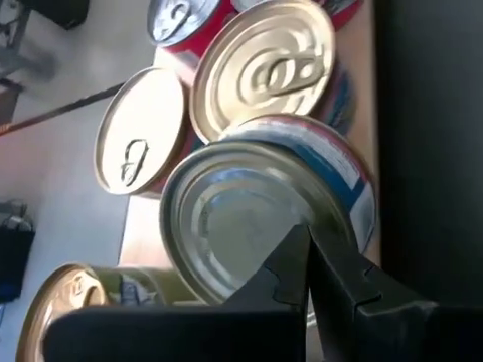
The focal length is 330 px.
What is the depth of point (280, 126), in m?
0.122
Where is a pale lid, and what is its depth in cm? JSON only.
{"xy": [141, 135], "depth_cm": 19.4}
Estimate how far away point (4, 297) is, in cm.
205.8
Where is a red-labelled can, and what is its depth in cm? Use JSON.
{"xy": [340, 16], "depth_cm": 19.0}
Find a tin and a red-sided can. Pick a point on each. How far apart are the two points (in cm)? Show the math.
Tin: pixel (81, 286), depth ≈ 15.8 cm
Red-sided can: pixel (185, 21), depth ≈ 22.3 cm
Offset in the image plane ≈ 16.5 cm
Depth offset = 22.3 − 15.8 = 6.5 cm
Distance = √(offset in the image plane² + depth offset²) = √(16.5² + 6.5²) = 17.7 cm
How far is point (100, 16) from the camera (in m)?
2.520
